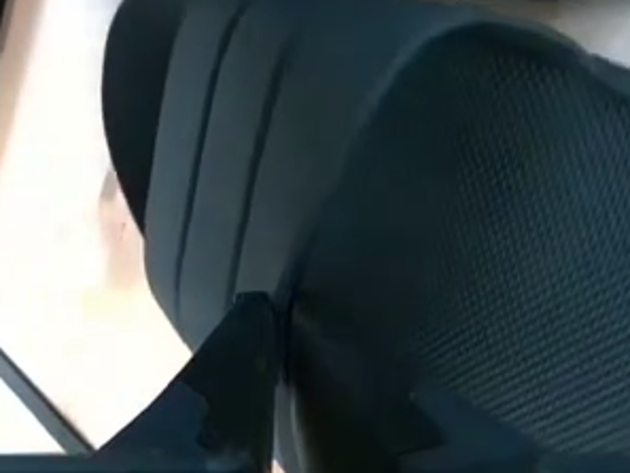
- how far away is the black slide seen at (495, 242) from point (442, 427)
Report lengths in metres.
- Straight line: 0.084 metres.
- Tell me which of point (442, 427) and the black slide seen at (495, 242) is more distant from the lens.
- The black slide seen at (495, 242), it's more distant.
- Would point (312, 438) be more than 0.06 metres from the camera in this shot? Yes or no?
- yes
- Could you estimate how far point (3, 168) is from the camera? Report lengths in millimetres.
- Looks like 296 millimetres.
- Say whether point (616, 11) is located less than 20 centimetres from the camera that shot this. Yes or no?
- yes
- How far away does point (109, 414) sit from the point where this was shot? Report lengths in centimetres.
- Roughly 26.1 centimetres from the viewpoint.
